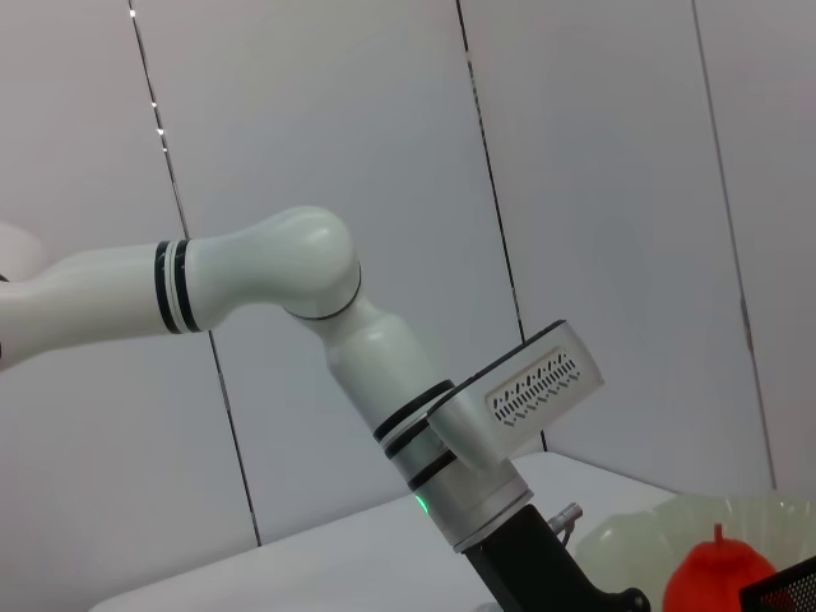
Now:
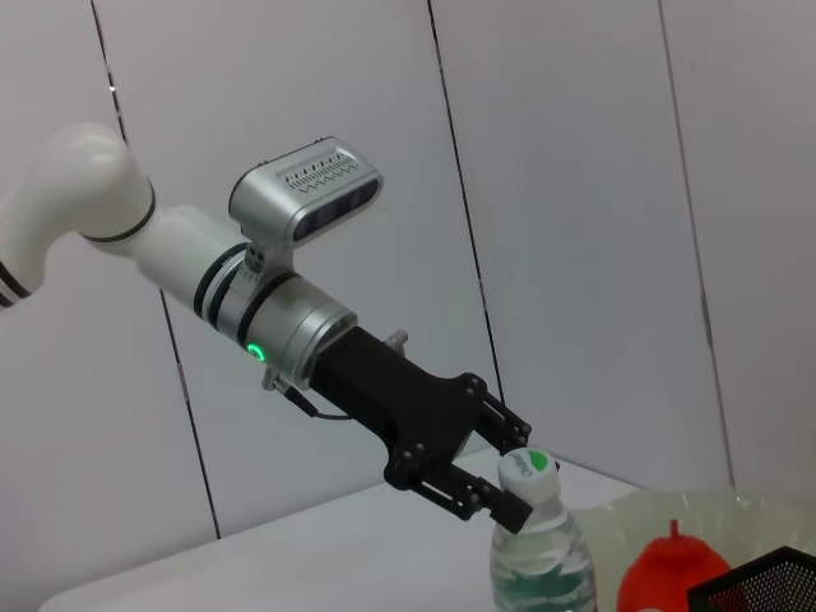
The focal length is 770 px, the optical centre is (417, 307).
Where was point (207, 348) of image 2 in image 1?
[247, 357]
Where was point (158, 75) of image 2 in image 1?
[198, 92]
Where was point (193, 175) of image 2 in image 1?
[232, 188]
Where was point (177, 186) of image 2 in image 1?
[217, 200]
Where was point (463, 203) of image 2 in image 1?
[495, 211]
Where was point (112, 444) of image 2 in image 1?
[157, 452]
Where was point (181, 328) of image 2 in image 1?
[222, 338]
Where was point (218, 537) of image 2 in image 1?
[258, 544]
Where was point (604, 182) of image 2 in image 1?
[640, 189]
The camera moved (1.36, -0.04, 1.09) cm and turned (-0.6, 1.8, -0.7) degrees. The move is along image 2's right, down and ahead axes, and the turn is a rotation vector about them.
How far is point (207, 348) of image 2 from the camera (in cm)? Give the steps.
In image 1: (247, 357)
Lens distortion: small
Without the rotation = (247, 357) rotated by (0.6, -1.8, 0.7) degrees = (221, 347)
Parallax in x = 221 - 207 = 14 px
Pixels from centre = 221 - 417 = -196 px
Depth = (focal length * move right - pixels from centre * move ahead) / parallax = (770 * 1.36 - (-196) * 1.09) / 14 = (1047.2 - (-213.64)) / 14 = 1260.84 / 14 = 90.1 cm
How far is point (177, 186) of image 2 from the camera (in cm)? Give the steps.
In image 1: (217, 200)
Lens distortion: small
Without the rotation = (217, 200) rotated by (0.6, -1.8, 0.7) degrees = (192, 188)
Parallax in x = 192 - 177 = 15 px
Pixels from centre = 192 - 417 = -225 px
Depth = (focal length * move right - pixels from centre * move ahead) / parallax = (770 * 1.36 - (-225) * 1.09) / 15 = (1047.2 - (-245.25)) / 15 = 1292.45 / 15 = 86.2 cm
